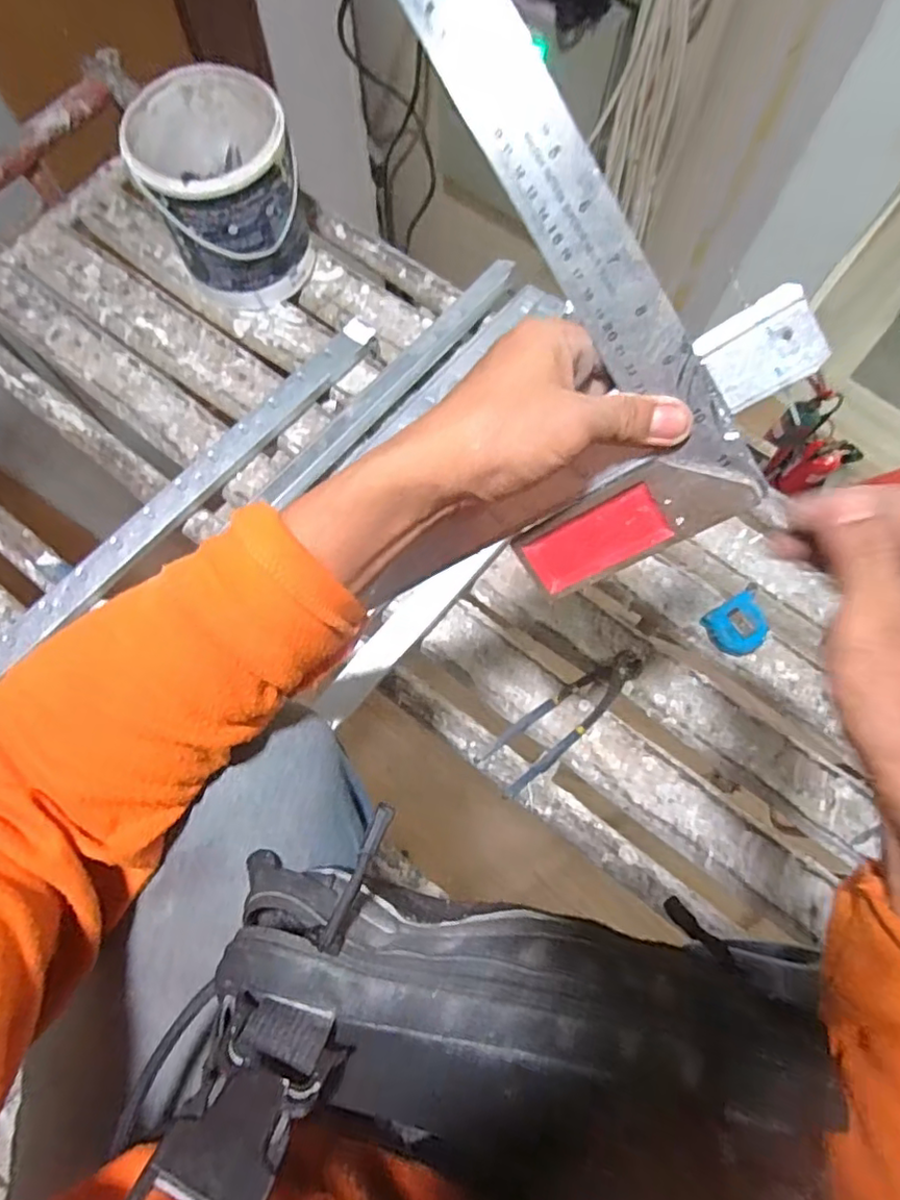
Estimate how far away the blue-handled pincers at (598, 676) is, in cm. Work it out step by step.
Edges: (640, 658), (505, 794)
True span ≈ 21.4 cm
Apparent span = √((640 − 505)² + (794 − 658)²) = 192 px
Focal length ≈ 630 px
Depth = focal length × true span / apparent span = 630 × 21.4 / 192 = 70.2 cm
